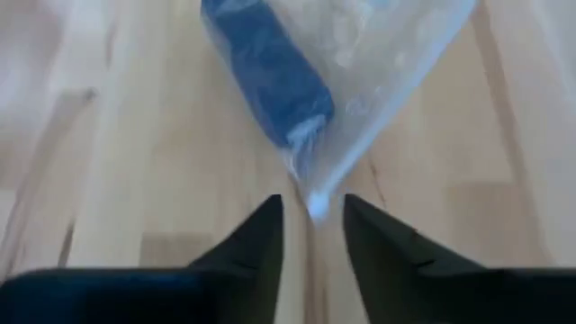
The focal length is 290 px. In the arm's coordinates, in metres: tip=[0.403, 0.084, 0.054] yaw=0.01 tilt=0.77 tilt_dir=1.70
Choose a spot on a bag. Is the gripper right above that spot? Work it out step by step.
Bag: pixel (360, 54)
Spot straight below the gripper: (319, 236)
Offset right in the image ≈ 0.033 m
Offset up in the image ≈ 0.120 m
Image right, in the arm's axes = (cos(yaw), sin(yaw)) = (cos(0.01), sin(0.01)) = (1.000, 0.010)
Image up, in the arm's axes = (-sin(yaw), cos(yaw)) = (-0.010, 1.000)
Move = offset right · image right + offset up · image up = 0.033 · (1.000, 0.010) + 0.120 · (-0.010, 1.000) = (0.032, 0.120) m
New position = tip + move = (0.403, 0.084) + (0.032, 0.120) = (0.435, 0.204) m
Length of the move = √(0.032² + 0.120²) = 0.124 m
Lined up (within 0.02 m)? 0.124 ≥ 0.02, so no
